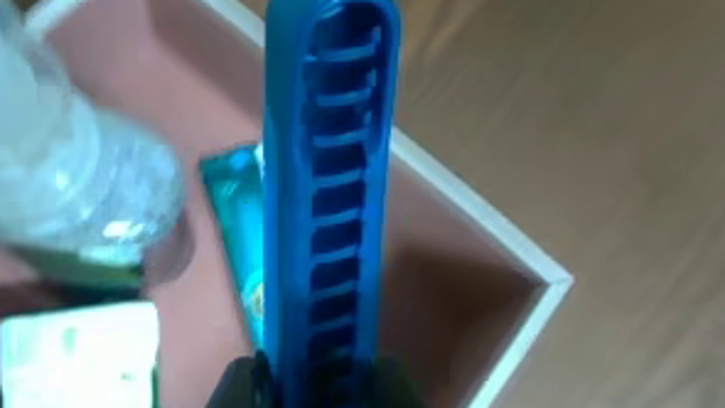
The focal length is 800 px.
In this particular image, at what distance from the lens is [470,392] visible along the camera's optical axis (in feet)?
0.84

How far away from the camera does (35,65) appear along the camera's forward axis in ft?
0.57

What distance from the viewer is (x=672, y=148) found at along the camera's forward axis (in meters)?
0.38

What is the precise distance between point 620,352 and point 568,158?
0.09 meters

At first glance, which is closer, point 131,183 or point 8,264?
point 131,183

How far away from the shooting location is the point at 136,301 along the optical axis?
0.29 meters

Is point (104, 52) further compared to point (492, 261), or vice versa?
point (104, 52)

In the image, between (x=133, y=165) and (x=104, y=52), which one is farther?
(x=104, y=52)

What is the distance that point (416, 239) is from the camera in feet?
1.04

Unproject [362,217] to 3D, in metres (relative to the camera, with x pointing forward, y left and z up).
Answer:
(0.077, 0.000, -0.001)

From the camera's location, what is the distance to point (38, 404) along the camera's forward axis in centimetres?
27.8

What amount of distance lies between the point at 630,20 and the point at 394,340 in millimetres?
194

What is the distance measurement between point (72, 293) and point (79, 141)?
0.420 ft

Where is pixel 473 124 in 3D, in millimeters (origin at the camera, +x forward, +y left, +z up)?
(365, -49, 37)

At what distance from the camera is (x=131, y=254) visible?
0.24 meters

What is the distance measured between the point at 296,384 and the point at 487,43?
0.31m

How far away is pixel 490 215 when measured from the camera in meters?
0.26
